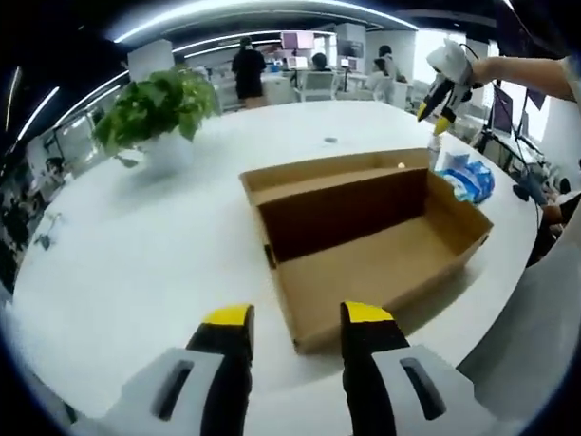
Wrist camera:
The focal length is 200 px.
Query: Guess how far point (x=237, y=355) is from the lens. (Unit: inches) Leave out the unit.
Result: 2.5
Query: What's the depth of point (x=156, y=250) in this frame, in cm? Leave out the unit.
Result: 29.7
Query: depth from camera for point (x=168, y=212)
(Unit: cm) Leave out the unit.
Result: 36.9
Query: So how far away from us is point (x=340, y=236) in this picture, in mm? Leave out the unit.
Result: 296
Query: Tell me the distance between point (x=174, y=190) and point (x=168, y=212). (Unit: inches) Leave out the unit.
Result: 3.3
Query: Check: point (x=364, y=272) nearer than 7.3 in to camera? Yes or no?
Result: no
